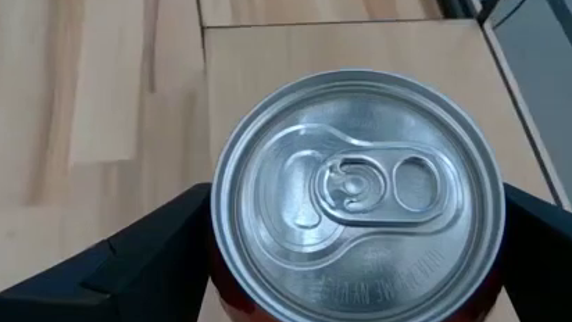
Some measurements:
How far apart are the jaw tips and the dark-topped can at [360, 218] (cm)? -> 2.8
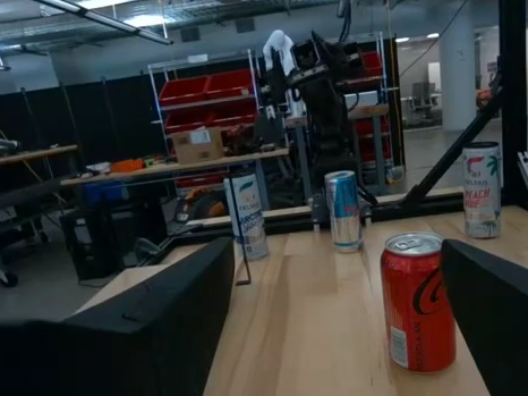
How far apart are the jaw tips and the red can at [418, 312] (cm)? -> 23.9
